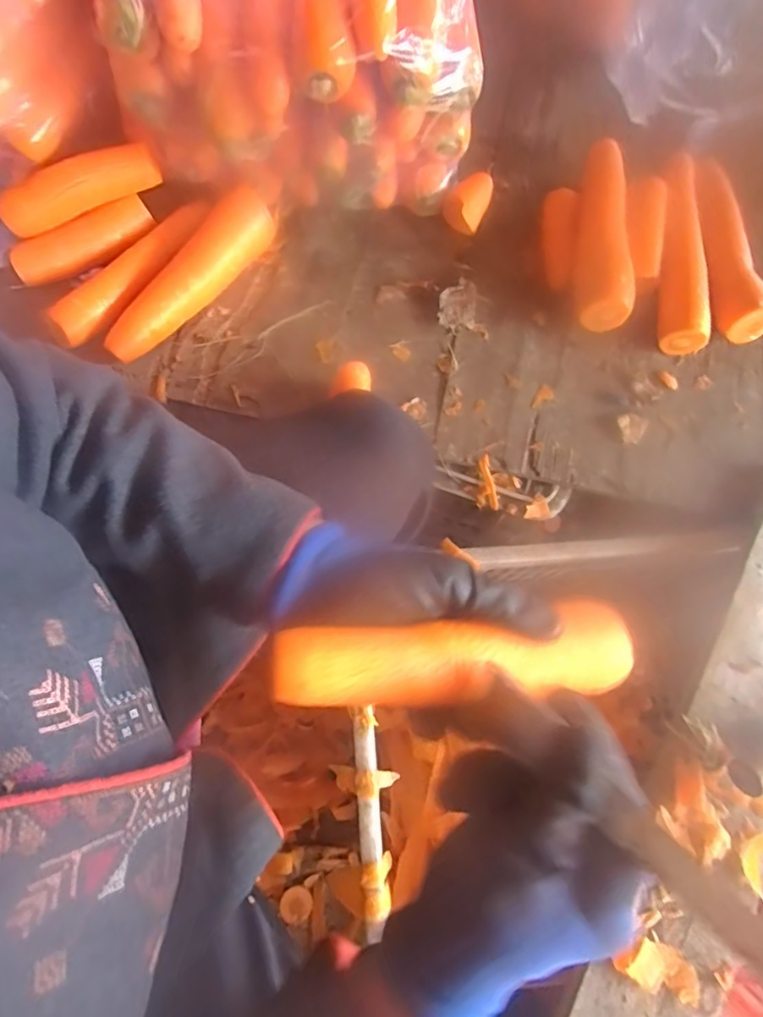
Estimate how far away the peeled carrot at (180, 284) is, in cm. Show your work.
Endpoints: (266, 202), (112, 356)
Real span ~ 22.5 cm
Span in pixels = sqrt((266 - 112)**2 + (356 - 202)**2) = 218 px
Focal length ~ 530 px
Depth = focal length * real span / span in pixels = 530 * 22.5 / 218 = 54.7 cm
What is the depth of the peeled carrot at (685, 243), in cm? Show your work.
Endpoints: (684, 155), (684, 355)
Real span ~ 20.4 cm
Span in pixels = 355 - 155 = 200 px
Depth = focal length * real span / span in pixels = 530 * 20.4 / 200 = 54.1 cm
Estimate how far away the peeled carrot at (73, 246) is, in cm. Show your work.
Endpoints: (15, 274), (150, 214)
Real span ~ 15.5 cm
Span in pixels = sqrt((150 - 15)**2 + (274 - 214)**2) = 148 px
Depth = focal length * real span / span in pixels = 530 * 15.5 / 148 = 55.5 cm
